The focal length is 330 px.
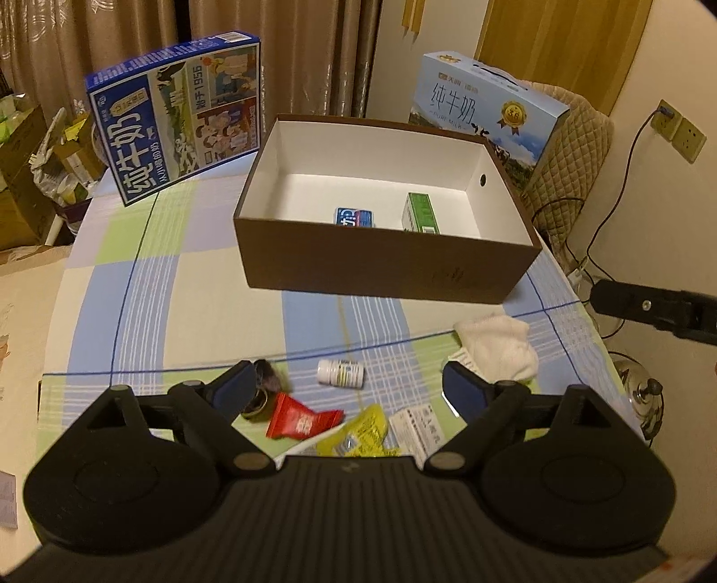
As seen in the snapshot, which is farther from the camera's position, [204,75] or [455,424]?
[204,75]

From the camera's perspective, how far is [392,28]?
942mm

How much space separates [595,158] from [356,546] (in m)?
1.048

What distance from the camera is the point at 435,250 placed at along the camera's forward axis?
34.4 centimetres

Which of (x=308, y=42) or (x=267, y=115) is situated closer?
(x=308, y=42)

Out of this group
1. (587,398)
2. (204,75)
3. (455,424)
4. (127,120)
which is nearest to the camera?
(587,398)

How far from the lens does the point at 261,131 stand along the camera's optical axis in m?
0.561

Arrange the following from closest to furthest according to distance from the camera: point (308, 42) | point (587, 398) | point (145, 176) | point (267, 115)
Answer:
point (587, 398), point (145, 176), point (308, 42), point (267, 115)

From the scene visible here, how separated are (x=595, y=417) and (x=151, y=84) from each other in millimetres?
557

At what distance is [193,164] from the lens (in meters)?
0.512

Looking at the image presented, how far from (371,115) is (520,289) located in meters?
1.203

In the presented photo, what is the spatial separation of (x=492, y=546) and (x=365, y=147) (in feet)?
1.764

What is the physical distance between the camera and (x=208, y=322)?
1.227ft

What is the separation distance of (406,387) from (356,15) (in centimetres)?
133.8

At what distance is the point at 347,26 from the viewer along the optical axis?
1.033 meters

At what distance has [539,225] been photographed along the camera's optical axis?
2.912 ft

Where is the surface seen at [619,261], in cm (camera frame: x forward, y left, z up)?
(74.8, -79.1, 6.9)

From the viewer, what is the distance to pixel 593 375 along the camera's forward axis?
0.377 metres

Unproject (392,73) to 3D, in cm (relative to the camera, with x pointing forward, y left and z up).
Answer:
(103.7, -15.2, 76.9)

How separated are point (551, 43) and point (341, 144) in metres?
0.567

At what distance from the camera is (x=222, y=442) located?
0.066 m

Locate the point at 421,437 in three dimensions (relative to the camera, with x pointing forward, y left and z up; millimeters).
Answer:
(286, -66, -143)
